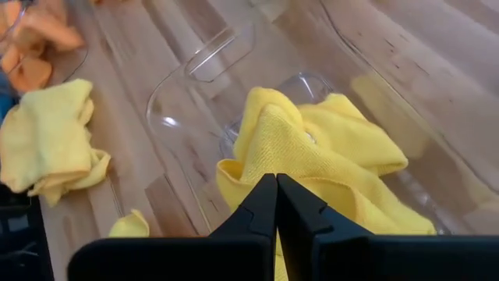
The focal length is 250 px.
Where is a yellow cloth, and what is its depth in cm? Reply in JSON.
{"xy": [51, 159], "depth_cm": 31.5}
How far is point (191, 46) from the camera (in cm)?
36.6
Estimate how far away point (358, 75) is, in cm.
26.8
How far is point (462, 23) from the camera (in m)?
0.24
